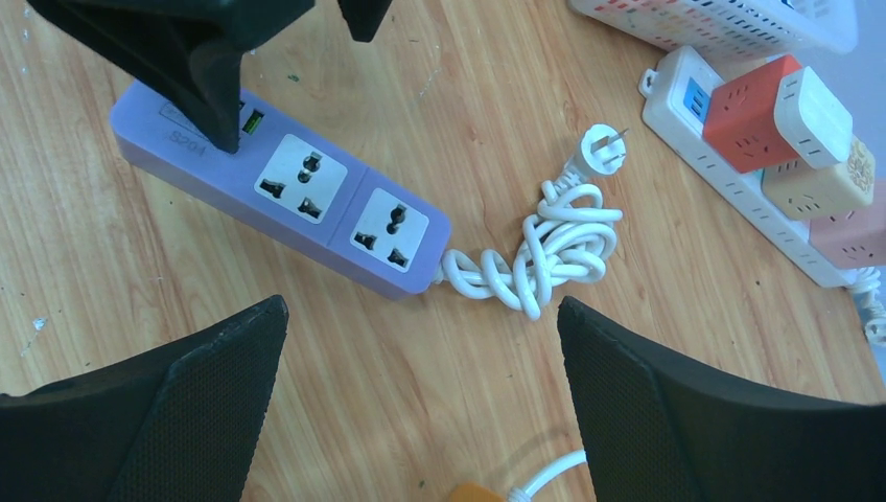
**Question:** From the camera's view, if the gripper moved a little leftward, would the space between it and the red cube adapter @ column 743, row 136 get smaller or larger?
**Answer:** Larger.

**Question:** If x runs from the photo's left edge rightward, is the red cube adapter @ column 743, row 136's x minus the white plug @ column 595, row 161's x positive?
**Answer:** Yes.

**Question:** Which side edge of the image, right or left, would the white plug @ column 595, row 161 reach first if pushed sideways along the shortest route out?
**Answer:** Right.

